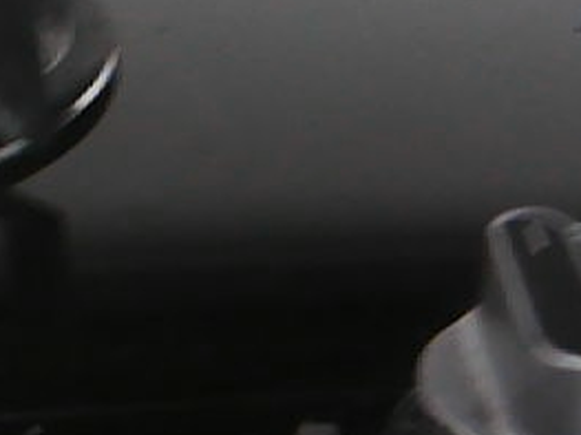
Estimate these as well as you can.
- Distance from camera: which is greater, point (332, 407) or point (515, 356)?
A. point (515, 356) B. point (332, 407)
- B
- What's the depth of point (529, 232) in this frame?
A. 19 cm B. 84 cm C. 40 cm D. 177 cm
- A
- depth of point (480, 319)
A. 37 cm B. 19 cm
- B
- please estimate depth for point (135, 409)
A. 21 cm B. 34 cm
- A
- what is distance between point (515, 356) and point (135, 409)
A. 13 cm B. 2 cm C. 4 cm D. 7 cm
- D
- how far away is point (529, 232) from point (332, 407)
A. 5 cm B. 3 cm C. 1 cm D. 10 cm
- A
